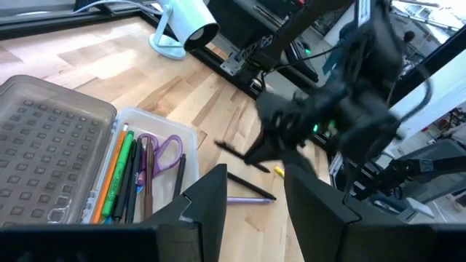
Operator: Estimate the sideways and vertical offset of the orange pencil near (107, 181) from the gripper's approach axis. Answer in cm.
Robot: 18.3 to the left, 11.3 down
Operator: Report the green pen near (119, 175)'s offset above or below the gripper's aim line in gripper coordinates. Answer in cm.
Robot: 10.9 down
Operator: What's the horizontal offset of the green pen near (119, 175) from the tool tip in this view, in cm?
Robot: 17.1 to the left
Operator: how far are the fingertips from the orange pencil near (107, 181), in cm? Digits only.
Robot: 27.8
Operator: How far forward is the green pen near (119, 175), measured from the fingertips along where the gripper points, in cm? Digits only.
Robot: 19.0
